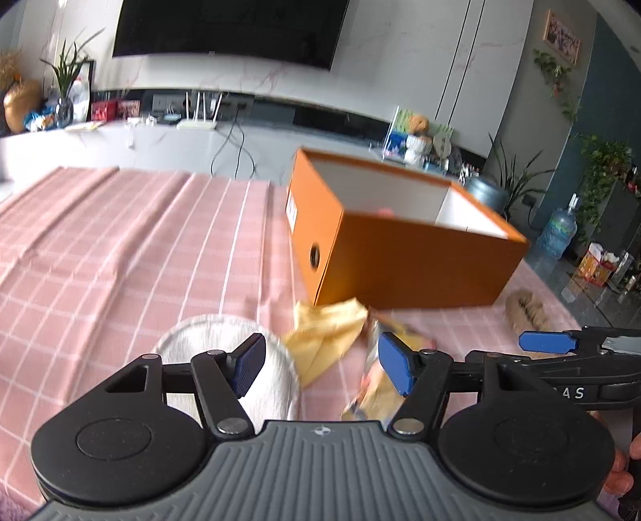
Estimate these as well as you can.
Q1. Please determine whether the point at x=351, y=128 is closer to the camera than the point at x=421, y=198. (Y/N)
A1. N

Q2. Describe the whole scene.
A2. An open orange box, a round white cloth-like item and some crumpled yellow and patterned pieces lie on a pink checked surface in front of a black gripper. Behind them is a pale counter with plants and small ornaments, below a dark wall-mounted screen. Greenery, a water bottle and a framed picture are off to the right.

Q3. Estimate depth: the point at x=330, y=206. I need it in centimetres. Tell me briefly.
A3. Maybe 28 centimetres.

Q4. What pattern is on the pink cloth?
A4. White checked lines

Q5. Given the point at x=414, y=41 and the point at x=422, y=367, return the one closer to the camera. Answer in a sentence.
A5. That's the point at x=422, y=367.

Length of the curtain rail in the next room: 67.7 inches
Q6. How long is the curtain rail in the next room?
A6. 67.7 inches

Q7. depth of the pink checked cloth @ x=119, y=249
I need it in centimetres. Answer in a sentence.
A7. Its depth is about 30 centimetres.

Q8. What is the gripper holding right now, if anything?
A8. The gripper's jaws are open and it isn't holding anything.

